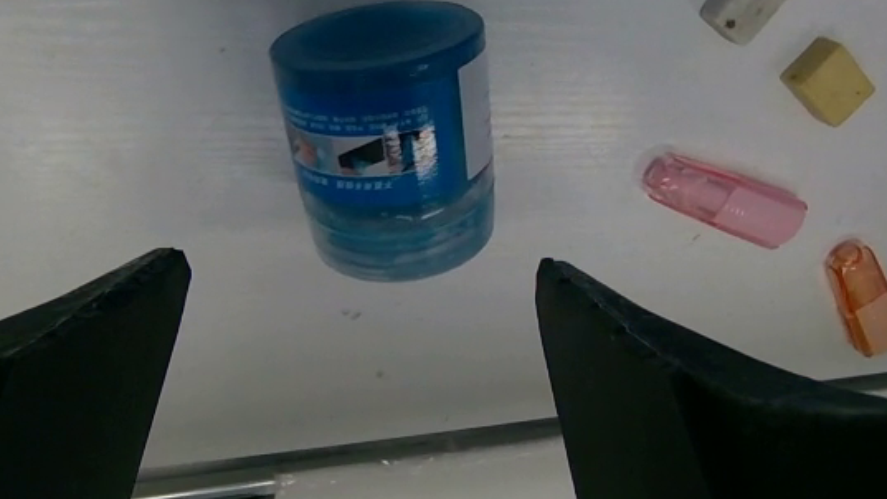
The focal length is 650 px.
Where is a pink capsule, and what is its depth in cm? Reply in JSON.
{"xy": [752, 210], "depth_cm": 28.6}
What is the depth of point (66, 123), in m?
0.22
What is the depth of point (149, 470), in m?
0.31
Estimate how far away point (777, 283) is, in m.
0.33
